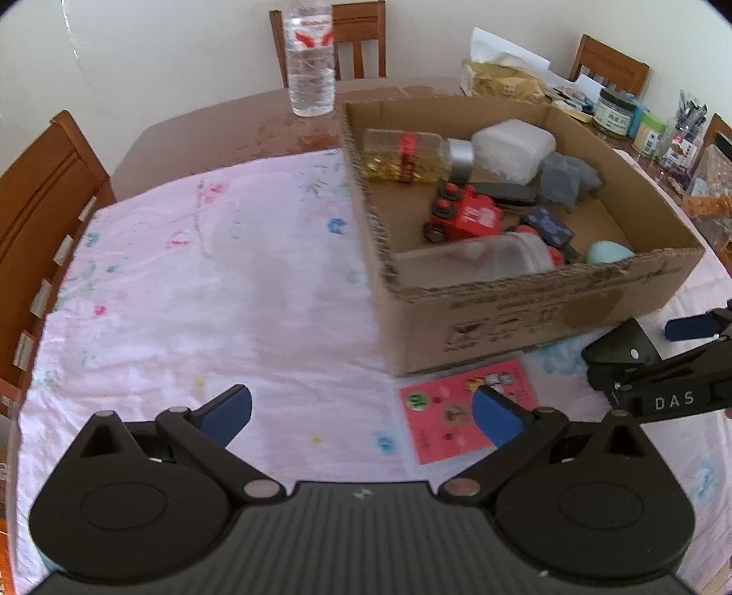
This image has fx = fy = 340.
Find the depth of the pink cloth at pixel (206, 275). Measure in inches.

Approximately 9.7 inches.

Estimate how far from the lens the red card pack at pixel (462, 421) is. Measure in inches.

The red card pack at pixel (462, 421) sits about 6.7 inches away.

Distance of the point at (222, 273) from the lens, in inches?

9.7 inches, roughly.

Give the depth of the cardboard box at pixel (526, 307) relative to the camera. Measure in inches.

The camera is 6.1 inches from the cardboard box at pixel (526, 307).

So how far is the red card pack at pixel (462, 421) from the point at (158, 192), in inches?

Looks like 14.8 inches.

The point at (445, 164) or the point at (355, 85): which one is farther away from the camera?

The point at (355, 85).

How far off is the point at (517, 62) from whoever took this picture, in inches?

Roughly 15.6 inches from the viewpoint.

the depth at the point at (250, 127), in inches?

I'd estimate 16.5 inches.

